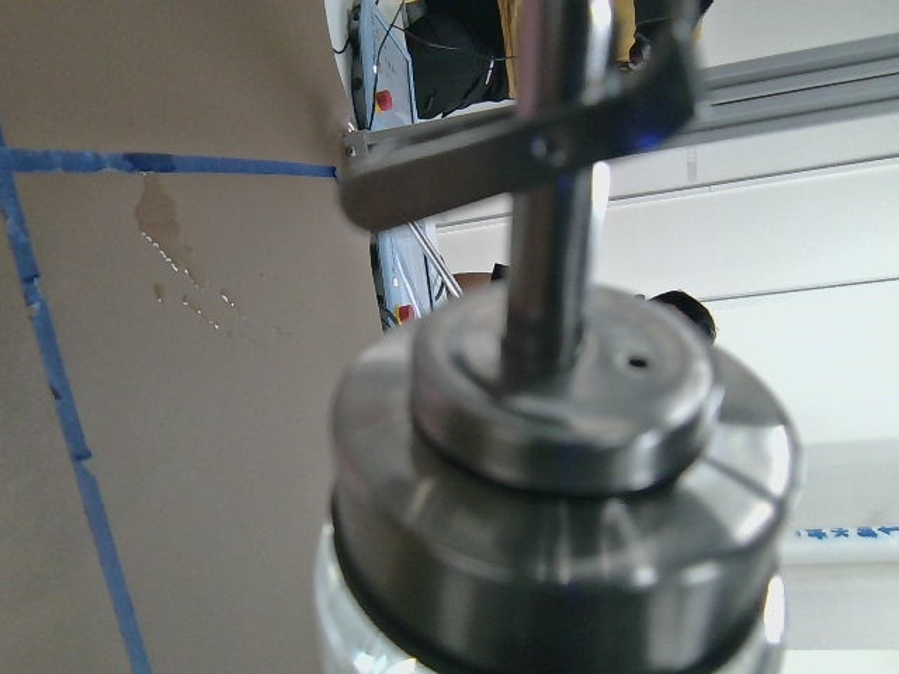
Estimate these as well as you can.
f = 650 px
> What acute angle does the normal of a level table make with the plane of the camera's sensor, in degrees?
16
